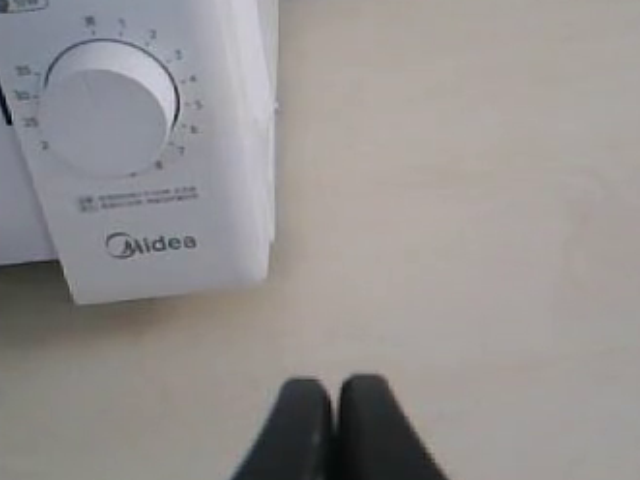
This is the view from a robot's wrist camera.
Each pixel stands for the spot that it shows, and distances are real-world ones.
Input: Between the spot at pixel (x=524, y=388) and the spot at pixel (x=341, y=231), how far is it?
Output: 13 cm
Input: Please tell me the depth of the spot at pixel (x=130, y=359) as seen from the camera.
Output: 41 cm
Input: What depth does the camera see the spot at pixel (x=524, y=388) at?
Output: 37 cm
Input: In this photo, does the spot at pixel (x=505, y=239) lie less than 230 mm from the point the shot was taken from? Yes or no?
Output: No
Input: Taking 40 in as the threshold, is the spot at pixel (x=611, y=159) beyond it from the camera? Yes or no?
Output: No
